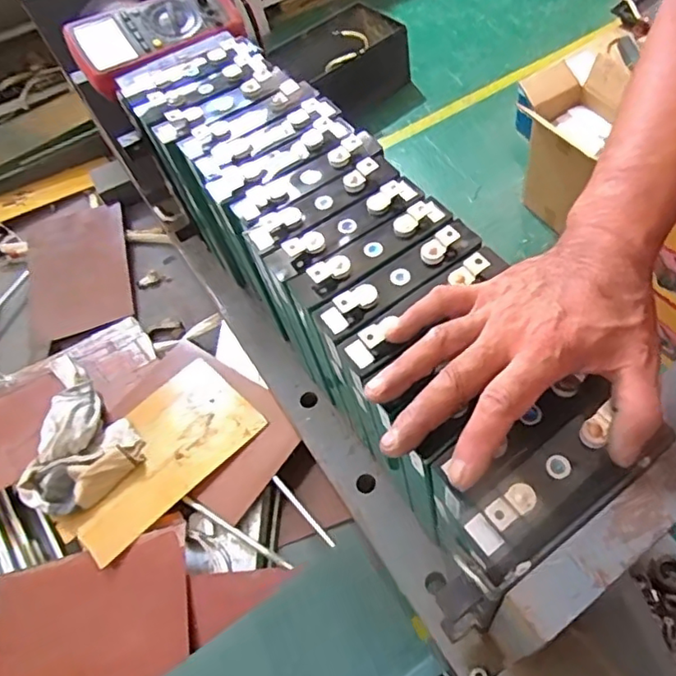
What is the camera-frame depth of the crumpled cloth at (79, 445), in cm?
60.6
